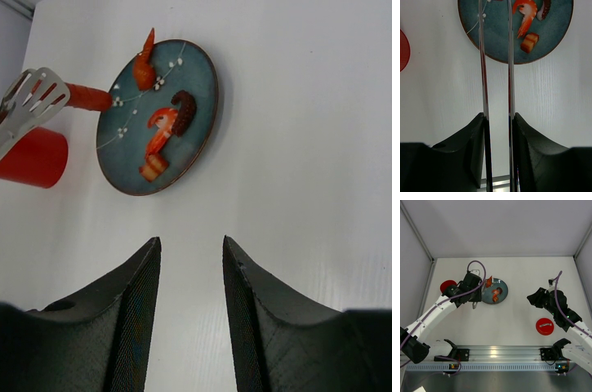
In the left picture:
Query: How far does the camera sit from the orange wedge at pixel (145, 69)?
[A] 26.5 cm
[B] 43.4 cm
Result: [B]
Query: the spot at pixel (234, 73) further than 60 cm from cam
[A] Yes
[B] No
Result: [B]
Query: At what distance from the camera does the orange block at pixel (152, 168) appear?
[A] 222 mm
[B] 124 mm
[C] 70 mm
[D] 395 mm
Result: [D]
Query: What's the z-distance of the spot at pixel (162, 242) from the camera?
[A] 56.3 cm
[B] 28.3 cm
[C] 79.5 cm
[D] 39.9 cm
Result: [D]
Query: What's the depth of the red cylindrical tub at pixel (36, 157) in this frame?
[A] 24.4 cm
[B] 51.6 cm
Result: [B]
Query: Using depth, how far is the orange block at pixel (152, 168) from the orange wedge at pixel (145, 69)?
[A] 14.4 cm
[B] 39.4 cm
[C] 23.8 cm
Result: [A]
